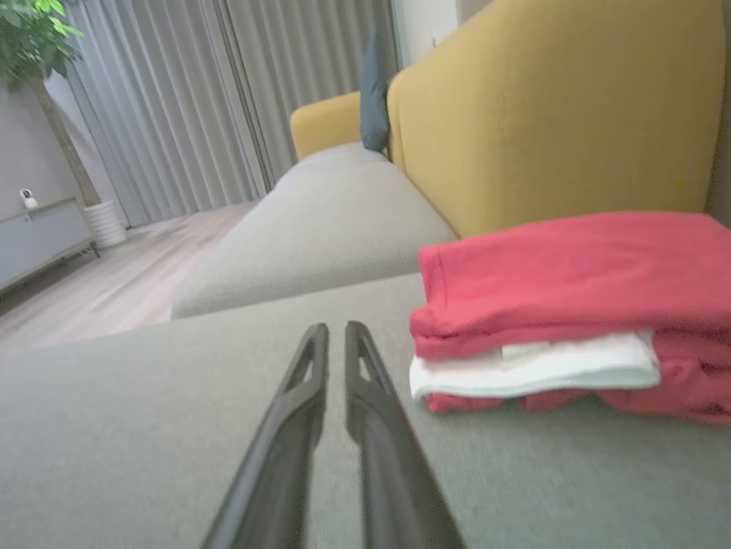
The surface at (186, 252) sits 2340mm from the camera.
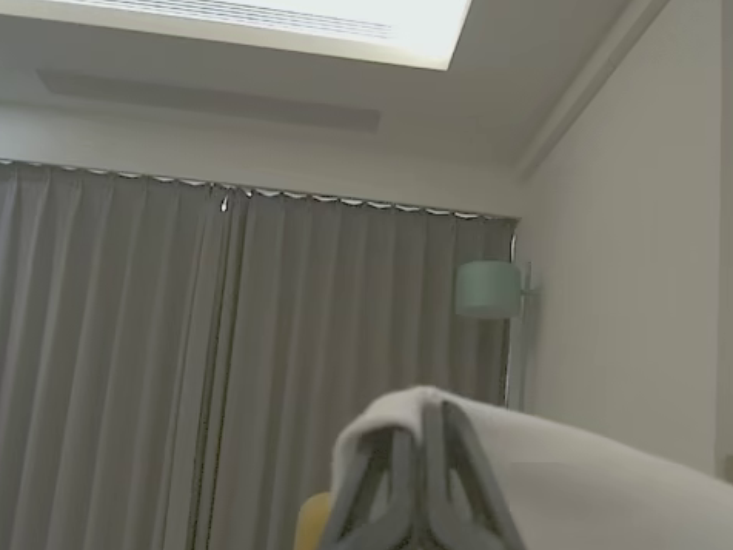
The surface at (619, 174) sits 2536mm from the camera.
